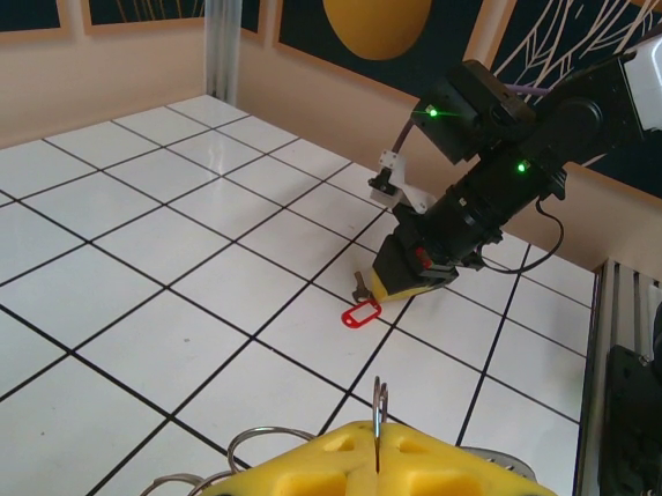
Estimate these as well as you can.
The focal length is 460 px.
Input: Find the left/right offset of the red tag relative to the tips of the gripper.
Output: Left: 0.2 inches
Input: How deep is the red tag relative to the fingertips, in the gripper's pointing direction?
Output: 13.4 inches
